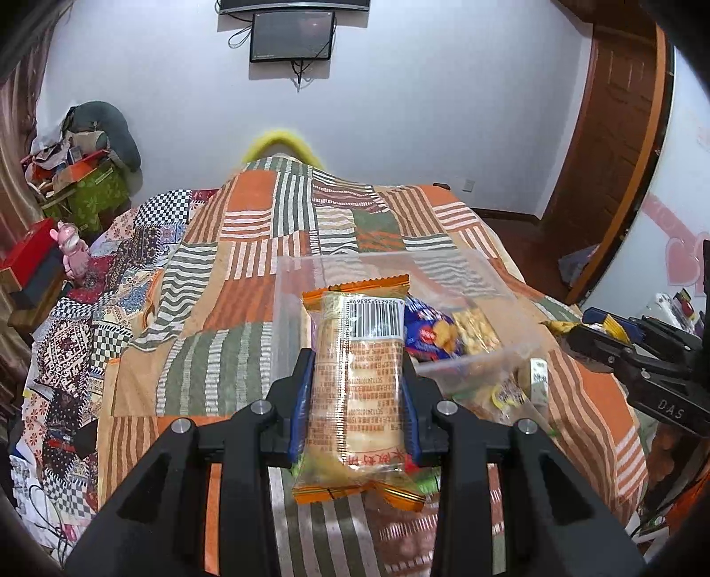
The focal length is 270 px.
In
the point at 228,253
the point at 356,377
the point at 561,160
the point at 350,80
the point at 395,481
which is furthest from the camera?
the point at 561,160

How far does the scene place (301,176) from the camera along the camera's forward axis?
73.9 centimetres

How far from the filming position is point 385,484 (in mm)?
75

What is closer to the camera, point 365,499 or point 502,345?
point 365,499

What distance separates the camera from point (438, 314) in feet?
0.85

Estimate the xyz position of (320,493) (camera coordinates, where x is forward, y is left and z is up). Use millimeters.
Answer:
(78, 13, -75)

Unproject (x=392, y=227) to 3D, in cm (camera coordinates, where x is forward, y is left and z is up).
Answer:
(62.6, -8.5, 14.1)

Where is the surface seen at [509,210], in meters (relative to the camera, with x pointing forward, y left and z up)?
(1.979, -1.298, 0.648)

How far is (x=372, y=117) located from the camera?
1.30 metres

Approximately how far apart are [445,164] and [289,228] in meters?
1.43

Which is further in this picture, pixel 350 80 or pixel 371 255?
pixel 350 80

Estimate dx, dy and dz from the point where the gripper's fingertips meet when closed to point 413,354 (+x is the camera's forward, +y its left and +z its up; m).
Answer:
(0.100, -0.051, -0.024)

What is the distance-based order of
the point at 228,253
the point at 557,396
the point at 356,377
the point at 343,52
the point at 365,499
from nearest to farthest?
the point at 356,377
the point at 365,499
the point at 557,396
the point at 228,253
the point at 343,52

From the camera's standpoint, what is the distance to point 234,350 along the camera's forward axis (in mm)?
282

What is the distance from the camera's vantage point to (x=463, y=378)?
234 millimetres

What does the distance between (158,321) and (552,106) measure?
2.47 m

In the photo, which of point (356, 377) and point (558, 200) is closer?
point (356, 377)

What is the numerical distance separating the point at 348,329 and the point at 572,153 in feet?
7.96

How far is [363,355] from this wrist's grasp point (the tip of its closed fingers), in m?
0.03

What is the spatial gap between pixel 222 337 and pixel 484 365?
0.951 feet

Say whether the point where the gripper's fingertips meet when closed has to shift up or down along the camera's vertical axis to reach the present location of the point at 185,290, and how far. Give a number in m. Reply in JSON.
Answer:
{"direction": "up", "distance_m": 0.028}

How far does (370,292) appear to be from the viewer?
12.0cm

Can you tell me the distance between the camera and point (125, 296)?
20.15 inches

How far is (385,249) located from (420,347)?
0.36 m

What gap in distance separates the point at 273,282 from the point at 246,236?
0.559 ft

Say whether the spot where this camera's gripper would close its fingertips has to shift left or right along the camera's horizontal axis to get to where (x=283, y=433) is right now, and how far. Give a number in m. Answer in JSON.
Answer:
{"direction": "left", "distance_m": 0.021}

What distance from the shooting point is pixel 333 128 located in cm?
131.4
